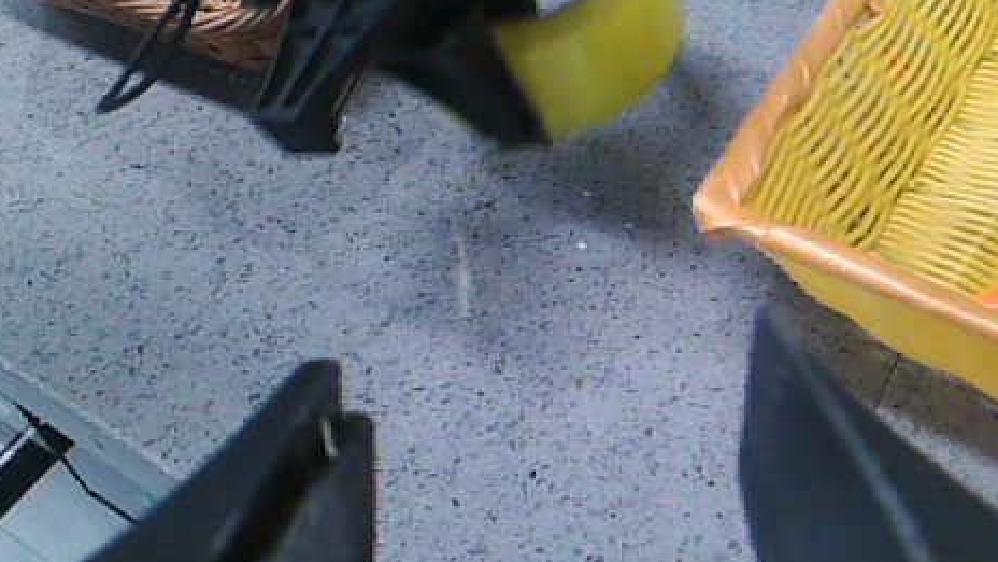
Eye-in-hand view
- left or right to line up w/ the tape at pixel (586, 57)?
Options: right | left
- right
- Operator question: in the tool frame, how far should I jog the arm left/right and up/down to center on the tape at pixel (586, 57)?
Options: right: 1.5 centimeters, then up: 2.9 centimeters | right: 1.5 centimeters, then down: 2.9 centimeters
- right: 1.5 centimeters, then down: 2.9 centimeters
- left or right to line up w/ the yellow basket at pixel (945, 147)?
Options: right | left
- right
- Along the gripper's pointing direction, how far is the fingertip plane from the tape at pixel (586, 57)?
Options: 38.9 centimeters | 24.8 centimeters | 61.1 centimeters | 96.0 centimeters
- 24.8 centimeters
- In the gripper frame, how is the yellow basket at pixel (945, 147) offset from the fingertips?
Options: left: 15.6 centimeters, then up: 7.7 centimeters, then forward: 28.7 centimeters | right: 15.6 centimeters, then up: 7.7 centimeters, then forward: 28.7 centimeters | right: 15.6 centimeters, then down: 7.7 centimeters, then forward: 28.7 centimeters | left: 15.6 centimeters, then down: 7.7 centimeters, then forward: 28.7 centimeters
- right: 15.6 centimeters, then down: 7.7 centimeters, then forward: 28.7 centimeters
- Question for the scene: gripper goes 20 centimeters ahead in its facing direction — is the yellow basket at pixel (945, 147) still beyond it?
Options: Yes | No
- Yes
